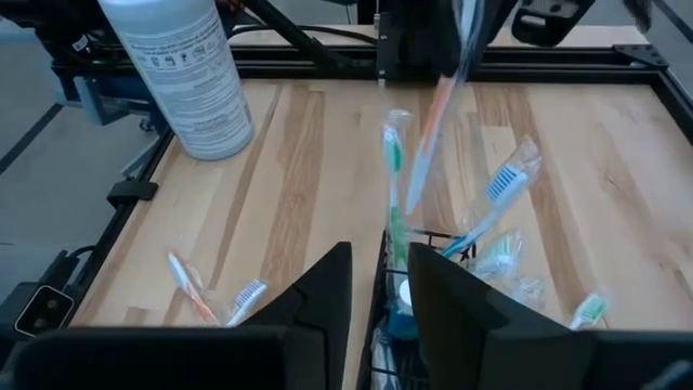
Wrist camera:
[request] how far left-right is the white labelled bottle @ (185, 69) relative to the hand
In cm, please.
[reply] 18.7 cm left.
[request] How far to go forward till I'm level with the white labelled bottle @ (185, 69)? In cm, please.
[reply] 31.0 cm.
